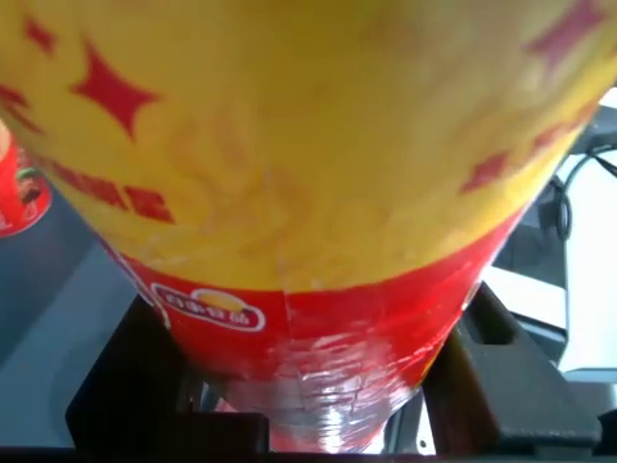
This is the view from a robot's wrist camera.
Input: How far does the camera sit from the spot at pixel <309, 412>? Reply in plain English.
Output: Approximately 3.3 inches.
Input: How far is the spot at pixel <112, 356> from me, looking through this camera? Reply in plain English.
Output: Depth: 3.0 inches.
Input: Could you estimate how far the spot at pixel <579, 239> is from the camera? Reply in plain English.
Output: Close to 18.3 inches.
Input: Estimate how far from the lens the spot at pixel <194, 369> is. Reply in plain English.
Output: The camera is 3.1 inches from the spot at pixel <194, 369>.
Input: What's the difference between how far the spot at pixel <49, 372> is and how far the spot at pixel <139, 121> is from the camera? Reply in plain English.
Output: The spot at pixel <49, 372> is farther by 8.6 inches.
